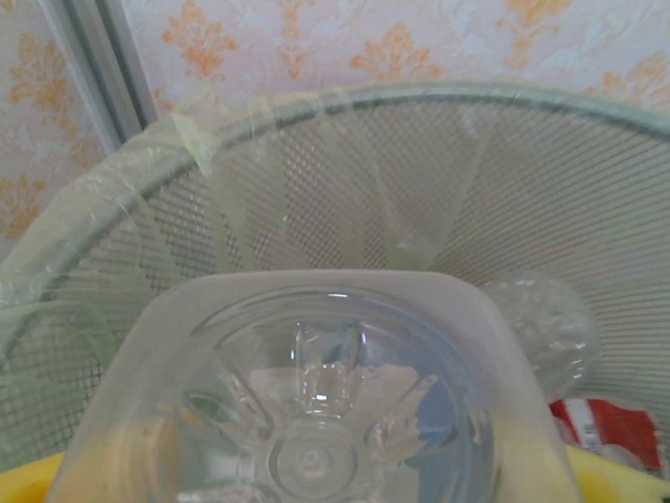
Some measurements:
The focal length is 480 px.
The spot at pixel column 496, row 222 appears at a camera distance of 0.21 meters.
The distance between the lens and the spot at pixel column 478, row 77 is 0.31 meters.
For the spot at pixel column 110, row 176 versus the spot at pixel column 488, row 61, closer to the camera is the spot at pixel column 110, row 176.
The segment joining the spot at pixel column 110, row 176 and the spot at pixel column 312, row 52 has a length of 0.22 meters.
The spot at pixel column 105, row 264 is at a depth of 0.15 meters.
